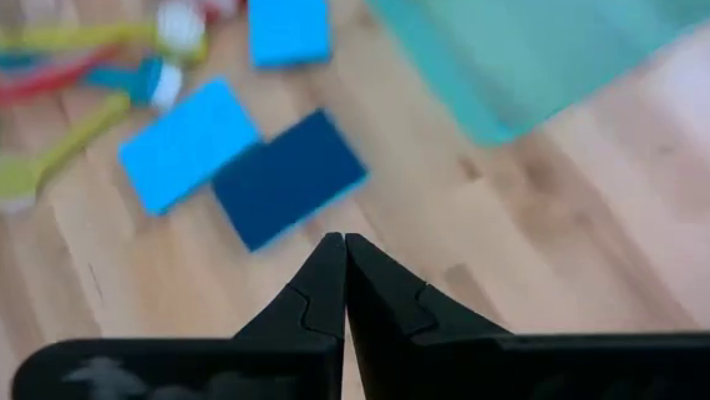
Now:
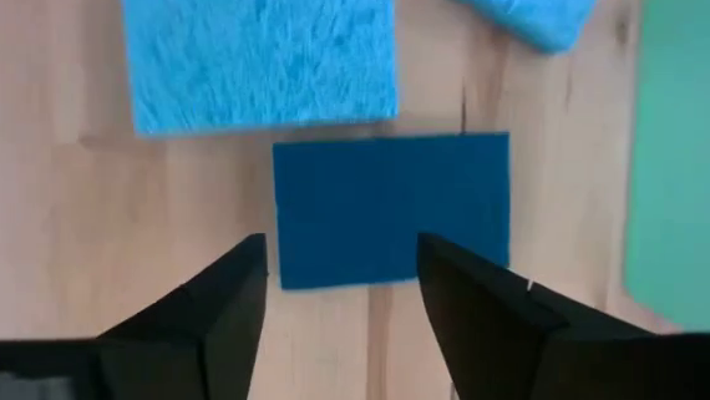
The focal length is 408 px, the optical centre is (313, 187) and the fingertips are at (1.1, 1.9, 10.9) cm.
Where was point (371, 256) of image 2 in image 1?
[289, 205]
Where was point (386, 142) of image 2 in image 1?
[264, 149]
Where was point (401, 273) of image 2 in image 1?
[311, 205]
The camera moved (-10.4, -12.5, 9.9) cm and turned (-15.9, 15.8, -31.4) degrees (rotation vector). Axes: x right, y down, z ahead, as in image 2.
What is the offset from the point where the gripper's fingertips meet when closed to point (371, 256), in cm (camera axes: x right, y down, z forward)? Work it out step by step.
Match in image 1: (289, 205)
Lens distortion: small
Corrected for the turn = (289, 205) rotated by (15.9, -15.8, 31.4) degrees = (200, 44)
Disparity in y = 44 - 256 = -212 px
Pixels from centre = 44 - 187 = -143 px
Depth = (focal length · move down - pixels from centre · move ahead) / disparity = (408 · (-12.5) - (-143) · 9.9) / (-212) = (-5100 - (-1415.7)) / (-212) = -3684.3 / (-212) = 17.4 cm
Right of the camera = (x - centre x) · depth / focal length = (371 - 313) · 17.4 / 408 = 2.5 cm
Down from the camera = (y - centre y) · depth / focal length = (256 - 187) · 17.4 / 408 = 2.9 cm
Offset = (right, down, depth) - fingertips = (2.5, 2.9, 17.4) - (1.1, 1.9, 10.9) = (1.4, 1.0, 6.5) cm
Is that point where the fingertips would close? no
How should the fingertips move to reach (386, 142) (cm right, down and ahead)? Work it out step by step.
Match in image 1: (264, 149)
Lens distortion: small
Corrected for the turn = (264, 149) rotated by (15.9, -15.8, 31.4) degrees = (205, -30)
Disparity in x = 205 - 386 = -181 px
Pixels from centre = 205 - 313 = -108 px
Depth = (focal length · move right - pixels from centre · move ahead) / disparity = (408 · (-10.4) - (-108) · 9.9) / (-181) = (-4243.2 - (-1069.2)) / (-181) = -3174 / (-181) = 17.5 cm
Right of the camera = (x - centre x) · depth / focal length = (386 - 313) · 17.5 / 408 = 3.1 cm
Down from the camera = (y - centre y) · depth / focal length = (142 - 187) · 17.5 / 408 = -1.9 cm
Offset = (right, down, depth) - fingertips = (3.1, -1.9, 17.5) - (1.1, 1.9, 10.9) = (2.0, -3.8, 6.6) cm
Is that point where the fingertips would close? no
